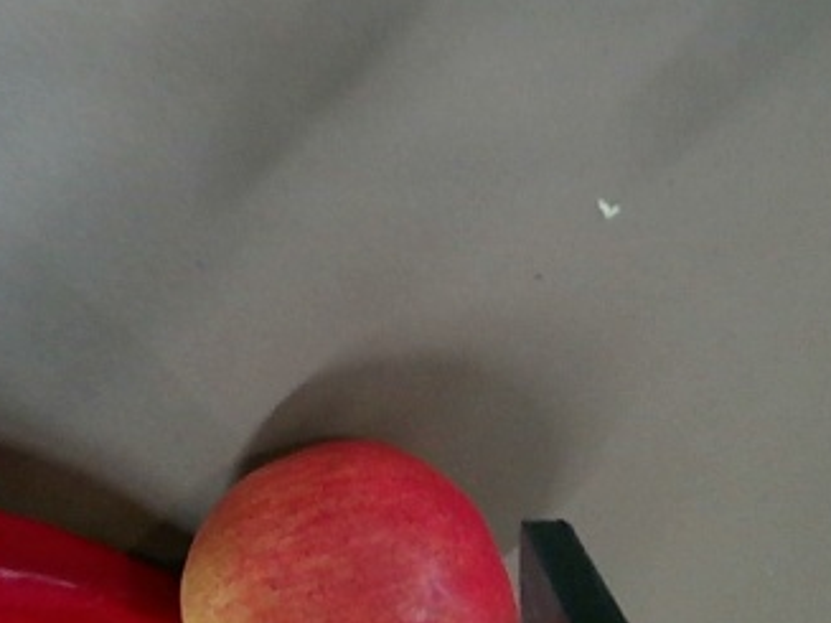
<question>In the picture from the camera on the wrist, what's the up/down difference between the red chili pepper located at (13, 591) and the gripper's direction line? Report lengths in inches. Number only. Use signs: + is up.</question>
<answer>-1.8</answer>
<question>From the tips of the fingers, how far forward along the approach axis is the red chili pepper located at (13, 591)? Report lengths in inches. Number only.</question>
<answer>2.6</answer>
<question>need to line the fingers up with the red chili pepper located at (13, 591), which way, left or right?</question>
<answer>left</answer>
